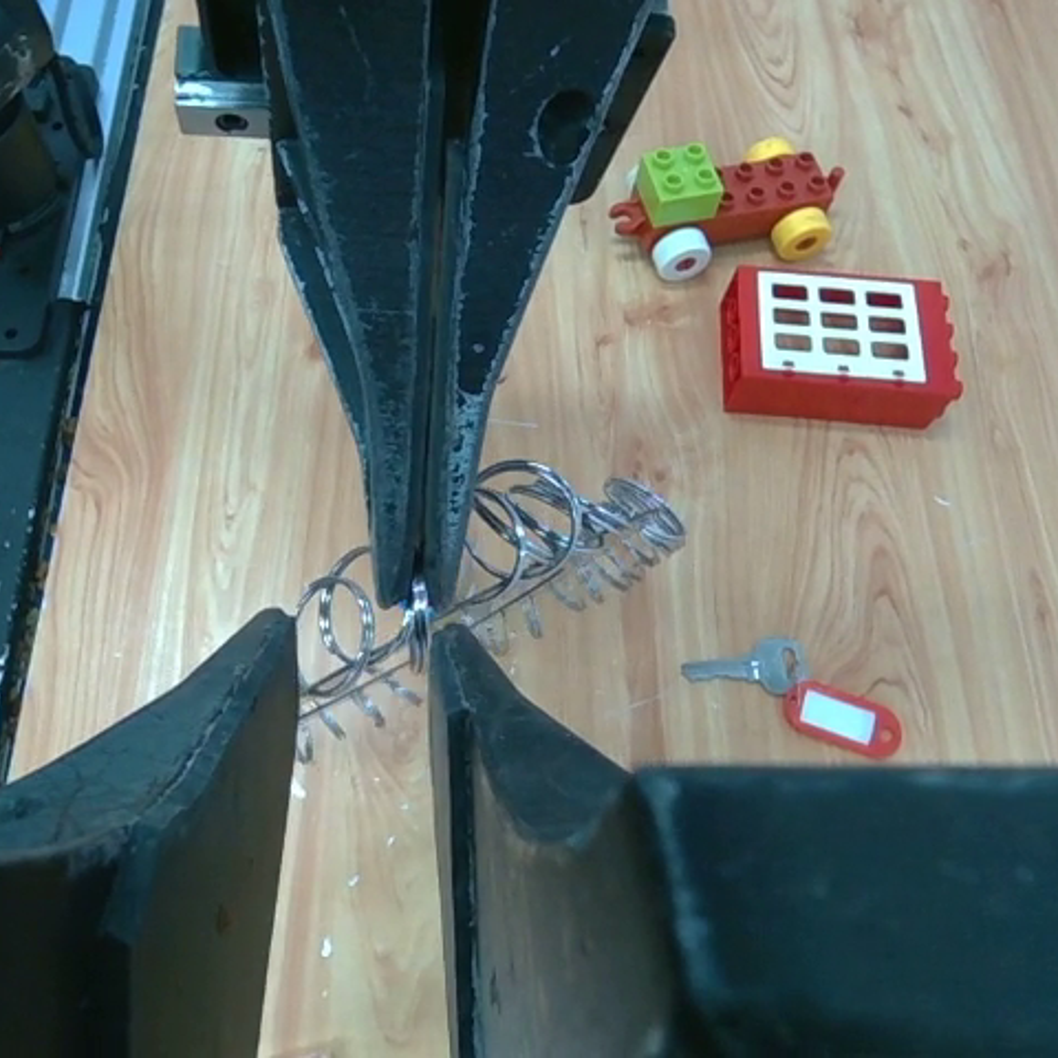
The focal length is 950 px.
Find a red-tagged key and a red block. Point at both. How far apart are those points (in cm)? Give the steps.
Red-tagged key: pixel (838, 717), depth ≈ 39.0 cm
Red block: pixel (838, 353), depth ≈ 42.9 cm
Gap across the image ≈ 15.9 cm
Depth gap = 42.9 − 39.0 = 3.9 cm
Straight-line distance = √(gap across the image² + depth gap²) = √(15.9² + 3.9²) = 16.4 cm
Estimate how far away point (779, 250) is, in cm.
48.2
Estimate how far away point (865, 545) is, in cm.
42.5
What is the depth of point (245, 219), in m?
0.511
